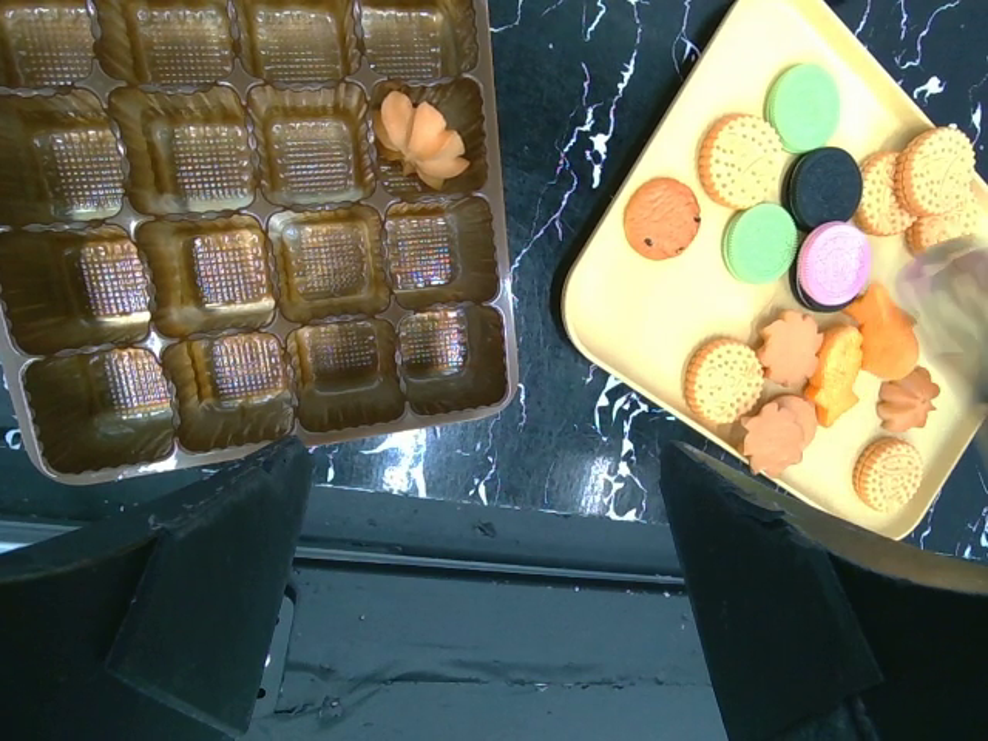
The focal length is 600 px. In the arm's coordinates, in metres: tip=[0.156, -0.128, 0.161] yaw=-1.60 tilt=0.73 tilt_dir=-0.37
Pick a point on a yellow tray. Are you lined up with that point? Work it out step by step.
Yellow tray: at (639, 315)
Spot straight below the gripper: (412, 370)
Error right in the picture ≈ 0.126 m
Error up in the picture ≈ 0.021 m
Picture right, in the arm's axes = (cos(yaw), sin(yaw)) = (cos(-1.60), sin(-1.60)) = (-0.029, -1.000)
Picture up, in the arm's axes = (-sin(yaw), cos(yaw)) = (1.000, -0.029)
Move = error right * picture right + error up * picture up = 0.126 * (-0.029, -1.000) + 0.021 * (1.000, -0.029) = (0.017, -0.127) m
Target = tip + move = (0.156, -0.128) + (0.017, -0.127) = (0.173, -0.255) m
Distance to move = sqrt(0.017^2 + (-0.127)^2) = 0.128 m
Lined up (within 0.02 m)? 0.128 >= 0.02, so no
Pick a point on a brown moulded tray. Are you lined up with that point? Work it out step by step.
Brown moulded tray: at (227, 281)
Spot straight below the gripper: (412, 370)
Error right in the picture ≈ -0.076 m
Error up in the picture ≈ 0.038 m
Picture right, in the arm's axes = (cos(yaw), sin(yaw)) = (cos(-1.60), sin(-1.60)) = (-0.029, -1.000)
Picture up, in the arm's axes = (-sin(yaw), cos(yaw)) = (1.000, -0.029)
Move = error right * picture right + error up * picture up = -0.076 * (-0.029, -1.000) + 0.038 * (1.000, -0.029) = (0.040, 0.075) m
Target = tip + move = (0.156, -0.128) + (0.040, 0.075) = (0.196, -0.053) m
Distance to move = sqrt(0.040^2 + 0.075^2) = 0.085 m
Lined up (within 0.02 m)? 0.085 >= 0.02, so no
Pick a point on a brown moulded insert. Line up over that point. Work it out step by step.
Brown moulded insert: at (101, 405)
Spot straight below the gripper: (412, 370)
Error right in the picture ≈ -0.128 m
Error up in the picture ≈ -0.013 m
Picture right, in the arm's axes = (cos(yaw), sin(yaw)) = (cos(-1.60), sin(-1.60)) = (-0.029, -1.000)
Picture up, in the arm's axes = (-sin(yaw), cos(yaw)) = (1.000, -0.029)
Move = error right * picture right + error up * picture up = -0.128 * (-0.029, -1.000) + (-0.013) * (1.000, -0.029) = (-0.009, 0.128) m
Target = tip + move = (0.156, -0.128) + (-0.009, 0.128) = (0.147, 0.000) m
Distance to move = sqrt((-0.009)^2 + 0.128^2) = 0.128 m
Already lined up (within 0.02 m)? 0.128 >= 0.02, so no
